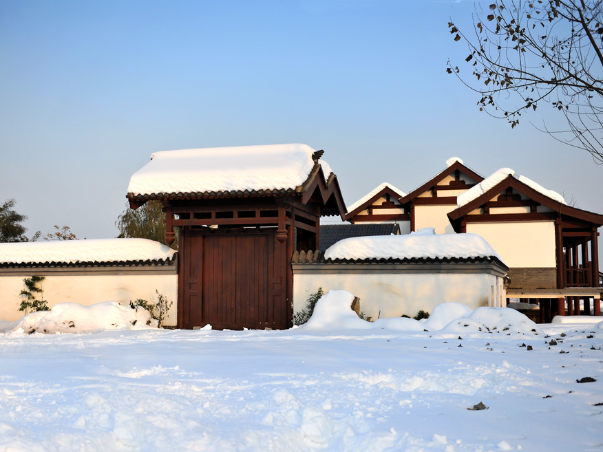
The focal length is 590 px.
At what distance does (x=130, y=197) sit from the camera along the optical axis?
1498cm

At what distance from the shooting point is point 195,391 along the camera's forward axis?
580 centimetres

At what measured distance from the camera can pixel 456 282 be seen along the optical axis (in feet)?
46.7

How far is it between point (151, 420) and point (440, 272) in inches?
425

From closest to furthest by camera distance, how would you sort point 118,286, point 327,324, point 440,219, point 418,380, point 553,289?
point 418,380 → point 327,324 → point 118,286 → point 553,289 → point 440,219

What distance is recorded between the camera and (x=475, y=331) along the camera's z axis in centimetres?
1176

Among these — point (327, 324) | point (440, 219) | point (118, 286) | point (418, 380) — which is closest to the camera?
point (418, 380)

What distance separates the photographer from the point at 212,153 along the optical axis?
16.1m

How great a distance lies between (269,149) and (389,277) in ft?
15.2

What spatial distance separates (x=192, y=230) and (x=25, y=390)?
10059 mm

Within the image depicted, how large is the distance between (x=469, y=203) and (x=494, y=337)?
1187cm

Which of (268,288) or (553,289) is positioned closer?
(268,288)

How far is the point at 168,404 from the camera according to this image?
504 centimetres

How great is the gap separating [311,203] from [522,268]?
9.57 m

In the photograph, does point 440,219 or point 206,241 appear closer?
point 206,241

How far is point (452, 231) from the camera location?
26958mm

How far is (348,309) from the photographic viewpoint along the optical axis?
13.6 m

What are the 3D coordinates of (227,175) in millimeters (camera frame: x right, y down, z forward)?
(-1853, -1275, 14819)

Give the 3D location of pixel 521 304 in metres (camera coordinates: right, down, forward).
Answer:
(6.90, 2.46, 18.71)

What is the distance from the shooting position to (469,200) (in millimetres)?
22435

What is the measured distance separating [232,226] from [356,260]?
356cm

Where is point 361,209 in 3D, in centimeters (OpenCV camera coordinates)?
(312, -86, 3083)

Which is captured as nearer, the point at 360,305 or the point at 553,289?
the point at 360,305
